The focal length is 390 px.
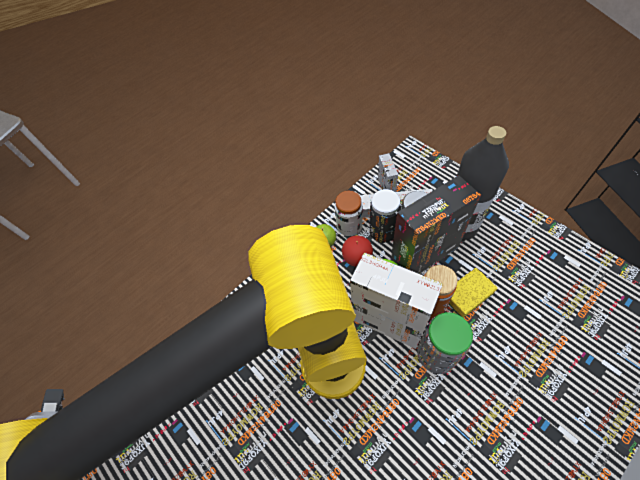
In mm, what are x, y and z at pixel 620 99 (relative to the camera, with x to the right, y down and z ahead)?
(1662, -777, 2164)

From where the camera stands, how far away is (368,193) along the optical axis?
1043 mm

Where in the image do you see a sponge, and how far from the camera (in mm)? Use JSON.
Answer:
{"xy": [471, 292], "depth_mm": 845}

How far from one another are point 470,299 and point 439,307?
0.098m

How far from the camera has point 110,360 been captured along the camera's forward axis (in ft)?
5.463

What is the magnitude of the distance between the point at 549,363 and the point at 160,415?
734mm

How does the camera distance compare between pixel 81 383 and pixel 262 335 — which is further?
pixel 81 383

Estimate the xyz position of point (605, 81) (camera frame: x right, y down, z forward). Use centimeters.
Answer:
(163.8, -91.0, 224.5)

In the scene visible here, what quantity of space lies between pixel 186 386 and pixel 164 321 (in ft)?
4.712

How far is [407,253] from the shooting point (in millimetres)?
813

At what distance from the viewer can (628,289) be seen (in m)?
0.850

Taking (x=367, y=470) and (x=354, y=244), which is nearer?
(x=367, y=470)

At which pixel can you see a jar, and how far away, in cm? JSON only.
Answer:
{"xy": [383, 215], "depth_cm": 86.2}

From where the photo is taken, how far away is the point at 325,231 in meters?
0.928

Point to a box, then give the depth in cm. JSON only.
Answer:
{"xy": [392, 299], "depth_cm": 67.0}

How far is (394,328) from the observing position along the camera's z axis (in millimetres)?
784

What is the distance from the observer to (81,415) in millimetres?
419

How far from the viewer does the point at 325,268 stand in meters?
0.430

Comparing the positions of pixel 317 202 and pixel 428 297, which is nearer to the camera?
pixel 428 297

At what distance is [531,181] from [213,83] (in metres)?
1.989
